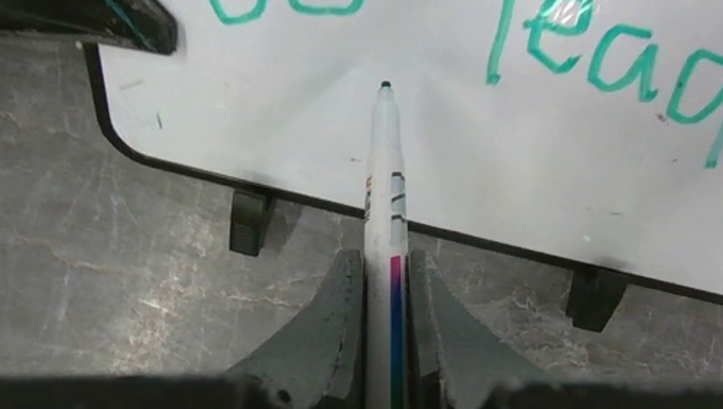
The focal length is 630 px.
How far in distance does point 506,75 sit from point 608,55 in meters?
0.032

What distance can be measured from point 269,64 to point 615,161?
12.7 cm

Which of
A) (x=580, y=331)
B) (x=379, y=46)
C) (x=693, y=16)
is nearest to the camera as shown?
(x=693, y=16)

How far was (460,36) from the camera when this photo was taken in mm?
198

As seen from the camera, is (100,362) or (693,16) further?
(100,362)

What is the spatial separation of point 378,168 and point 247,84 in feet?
0.298

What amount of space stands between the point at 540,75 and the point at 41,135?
0.741 feet

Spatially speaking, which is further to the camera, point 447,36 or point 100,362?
point 100,362

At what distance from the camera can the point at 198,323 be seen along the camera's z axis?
28.5 cm

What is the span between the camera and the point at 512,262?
0.283 meters

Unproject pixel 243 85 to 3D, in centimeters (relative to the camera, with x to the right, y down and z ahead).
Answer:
(-4.3, -4.4, 23.1)

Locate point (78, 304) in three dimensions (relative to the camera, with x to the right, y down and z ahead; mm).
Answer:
(-126, 44, 287)

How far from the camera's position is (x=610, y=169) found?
216mm

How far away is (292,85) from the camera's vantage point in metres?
0.226

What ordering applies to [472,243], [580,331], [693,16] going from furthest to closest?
[580,331], [472,243], [693,16]

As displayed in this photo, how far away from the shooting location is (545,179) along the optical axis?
22.7cm

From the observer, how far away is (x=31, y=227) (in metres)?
0.290

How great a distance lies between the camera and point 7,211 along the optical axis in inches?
11.47

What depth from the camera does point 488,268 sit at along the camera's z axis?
0.930ft

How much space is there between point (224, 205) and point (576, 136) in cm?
15.8

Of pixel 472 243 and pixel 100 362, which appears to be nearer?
pixel 472 243

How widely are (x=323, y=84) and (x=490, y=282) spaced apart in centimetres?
12.3

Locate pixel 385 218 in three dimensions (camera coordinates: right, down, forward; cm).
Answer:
(0.6, 0.3, 14.7)
